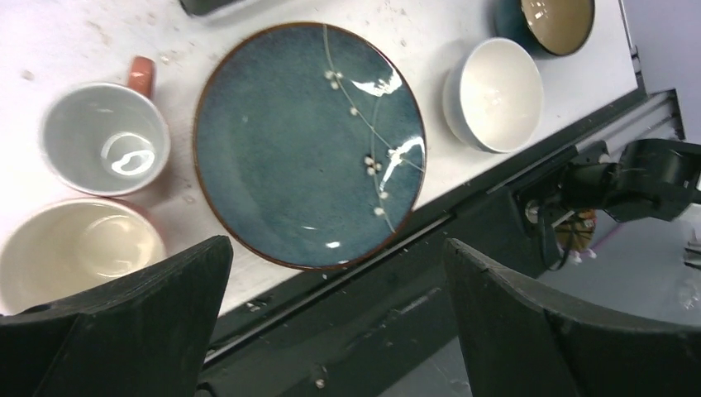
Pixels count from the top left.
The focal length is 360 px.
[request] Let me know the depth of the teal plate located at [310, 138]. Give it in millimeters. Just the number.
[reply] 324
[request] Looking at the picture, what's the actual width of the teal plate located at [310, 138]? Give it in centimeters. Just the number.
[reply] 20.8
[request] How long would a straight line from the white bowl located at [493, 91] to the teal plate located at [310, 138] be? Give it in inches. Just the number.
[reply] 9.1
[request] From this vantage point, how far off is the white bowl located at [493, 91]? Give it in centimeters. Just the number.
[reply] 41.3
